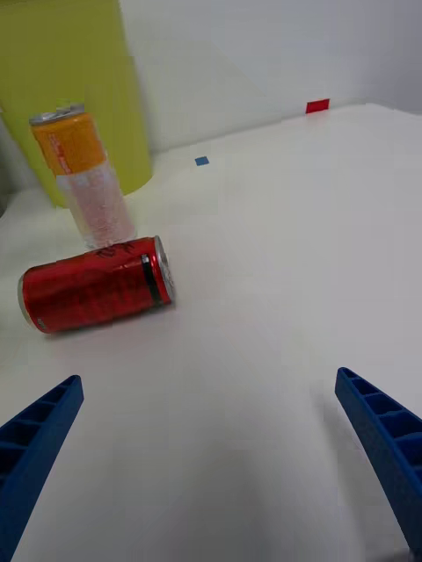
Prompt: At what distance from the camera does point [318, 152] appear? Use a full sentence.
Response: Point [318, 152] lies at roughly 47.3 cm from the camera.

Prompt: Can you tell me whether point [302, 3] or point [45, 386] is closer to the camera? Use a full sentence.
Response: Weighing point [302, 3] against point [45, 386] for camera distance, the nearer is point [45, 386].

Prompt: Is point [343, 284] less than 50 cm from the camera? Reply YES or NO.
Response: YES

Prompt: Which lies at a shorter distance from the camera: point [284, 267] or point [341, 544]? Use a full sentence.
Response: Checking point [284, 267] against point [341, 544], the one with less depth is point [341, 544].

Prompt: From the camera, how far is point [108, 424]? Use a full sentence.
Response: From the lens, point [108, 424] is about 19.9 cm away.

